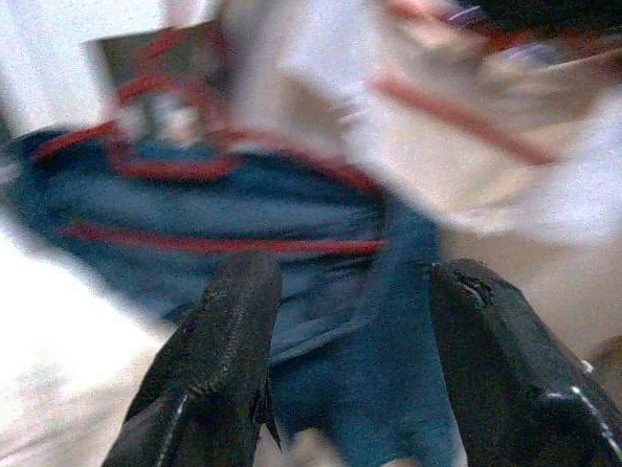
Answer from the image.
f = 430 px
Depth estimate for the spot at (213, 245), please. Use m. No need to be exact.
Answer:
approx. 0.30 m
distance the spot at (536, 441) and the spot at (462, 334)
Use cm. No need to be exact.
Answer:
approx. 2 cm
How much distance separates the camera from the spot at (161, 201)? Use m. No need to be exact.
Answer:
approx. 0.30 m
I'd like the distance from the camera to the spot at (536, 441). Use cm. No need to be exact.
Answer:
approx. 6 cm
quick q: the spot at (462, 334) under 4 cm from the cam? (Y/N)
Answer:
N
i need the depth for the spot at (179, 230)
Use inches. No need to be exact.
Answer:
approx. 12 in
